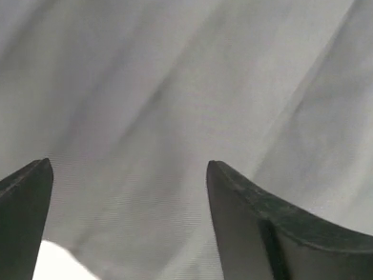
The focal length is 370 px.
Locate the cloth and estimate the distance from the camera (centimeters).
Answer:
(169,64), 19.1 centimeters

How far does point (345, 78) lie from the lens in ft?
0.752

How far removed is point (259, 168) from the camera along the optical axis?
9.23 inches

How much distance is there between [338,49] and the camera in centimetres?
22.0

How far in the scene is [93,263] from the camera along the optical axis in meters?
0.223

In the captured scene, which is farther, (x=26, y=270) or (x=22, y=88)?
(x=22, y=88)

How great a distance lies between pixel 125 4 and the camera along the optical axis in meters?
0.173

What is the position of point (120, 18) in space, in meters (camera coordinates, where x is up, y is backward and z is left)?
(0.058, -0.175, 0.032)

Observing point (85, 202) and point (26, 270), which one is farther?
point (85, 202)

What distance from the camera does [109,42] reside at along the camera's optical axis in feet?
0.582

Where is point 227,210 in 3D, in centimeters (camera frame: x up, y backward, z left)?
(-2.2, -11.8, -1.2)

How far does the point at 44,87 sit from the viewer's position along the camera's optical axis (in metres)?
0.175

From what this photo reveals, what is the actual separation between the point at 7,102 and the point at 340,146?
0.654ft

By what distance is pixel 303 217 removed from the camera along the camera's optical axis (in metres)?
0.092

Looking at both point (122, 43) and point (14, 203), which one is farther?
point (122, 43)

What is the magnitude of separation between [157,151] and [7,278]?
0.120 metres

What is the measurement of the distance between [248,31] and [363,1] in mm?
69

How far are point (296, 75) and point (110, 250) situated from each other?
0.490 ft
